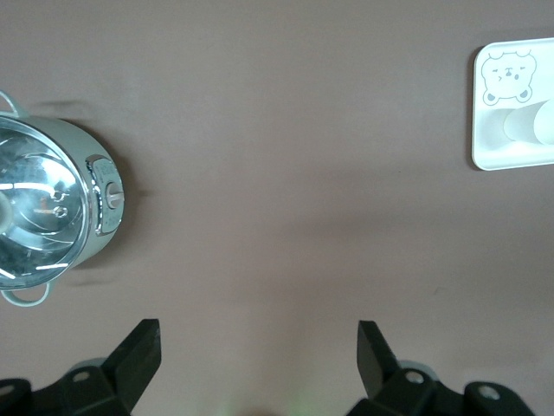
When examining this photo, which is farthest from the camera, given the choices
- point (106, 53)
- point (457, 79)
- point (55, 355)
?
point (55, 355)

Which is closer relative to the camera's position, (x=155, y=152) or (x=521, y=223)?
(x=155, y=152)

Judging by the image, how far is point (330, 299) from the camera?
65.5 cm

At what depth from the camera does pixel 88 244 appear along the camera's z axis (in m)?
0.482

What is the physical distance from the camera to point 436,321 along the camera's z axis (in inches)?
26.90

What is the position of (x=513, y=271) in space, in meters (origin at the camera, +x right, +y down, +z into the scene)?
(0.476, 0.122, 0.676)

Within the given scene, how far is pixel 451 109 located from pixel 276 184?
0.344m

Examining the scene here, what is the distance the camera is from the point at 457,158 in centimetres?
62.1

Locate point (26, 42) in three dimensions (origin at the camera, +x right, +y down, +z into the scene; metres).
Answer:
(-0.402, -0.269, 0.529)

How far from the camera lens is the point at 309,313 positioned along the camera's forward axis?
2.155ft

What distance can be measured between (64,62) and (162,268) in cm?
37.8

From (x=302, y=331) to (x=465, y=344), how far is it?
0.349m

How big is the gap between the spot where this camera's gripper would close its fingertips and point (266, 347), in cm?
54.1

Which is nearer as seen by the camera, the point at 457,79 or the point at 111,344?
the point at 457,79

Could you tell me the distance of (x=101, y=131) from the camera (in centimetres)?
56.3

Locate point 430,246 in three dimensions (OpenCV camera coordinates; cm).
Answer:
(29.4, 6.8, 65.0)

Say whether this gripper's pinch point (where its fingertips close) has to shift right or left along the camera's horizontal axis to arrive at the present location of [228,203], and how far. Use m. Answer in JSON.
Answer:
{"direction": "left", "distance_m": 0.081}

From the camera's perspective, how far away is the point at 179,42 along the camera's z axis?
1.791ft

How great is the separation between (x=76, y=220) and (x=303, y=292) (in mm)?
404

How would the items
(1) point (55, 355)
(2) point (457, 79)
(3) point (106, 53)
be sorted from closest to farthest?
(3) point (106, 53) < (2) point (457, 79) < (1) point (55, 355)

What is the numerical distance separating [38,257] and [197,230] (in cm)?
24.0

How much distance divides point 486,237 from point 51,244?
29.87 inches

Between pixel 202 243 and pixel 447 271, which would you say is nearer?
pixel 202 243

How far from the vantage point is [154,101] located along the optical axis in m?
0.561

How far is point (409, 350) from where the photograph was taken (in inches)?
27.21

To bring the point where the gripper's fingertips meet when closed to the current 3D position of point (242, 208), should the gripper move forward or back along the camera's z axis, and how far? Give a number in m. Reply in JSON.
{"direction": "forward", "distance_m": 0.443}

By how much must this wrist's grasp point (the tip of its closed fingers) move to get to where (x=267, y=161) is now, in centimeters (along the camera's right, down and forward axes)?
(-1.2, -15.1, 43.0)
